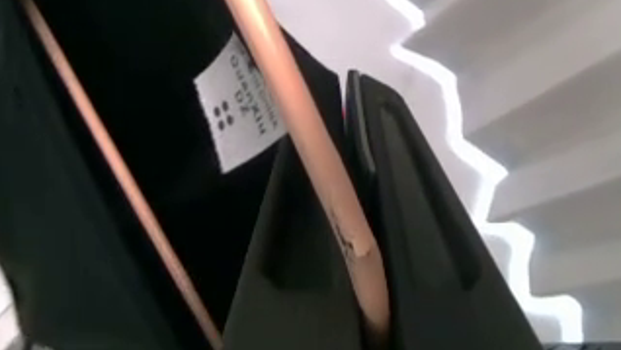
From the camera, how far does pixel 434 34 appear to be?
1.472 metres

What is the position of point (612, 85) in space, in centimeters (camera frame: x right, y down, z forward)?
(53.8, -16.1, 112.5)

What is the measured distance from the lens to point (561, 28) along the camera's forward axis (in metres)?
1.230

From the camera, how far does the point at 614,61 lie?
3.649 feet

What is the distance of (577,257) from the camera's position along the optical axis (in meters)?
1.274

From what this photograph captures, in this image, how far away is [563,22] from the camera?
1226 millimetres

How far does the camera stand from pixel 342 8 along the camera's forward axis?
4.593 feet

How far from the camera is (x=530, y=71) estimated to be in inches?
50.95

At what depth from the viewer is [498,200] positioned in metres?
1.419

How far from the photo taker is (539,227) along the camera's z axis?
135.3 centimetres

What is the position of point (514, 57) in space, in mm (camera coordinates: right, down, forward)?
(434, -251, 1337)

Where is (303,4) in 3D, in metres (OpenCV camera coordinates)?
(-0.016, -0.374, 1.359)
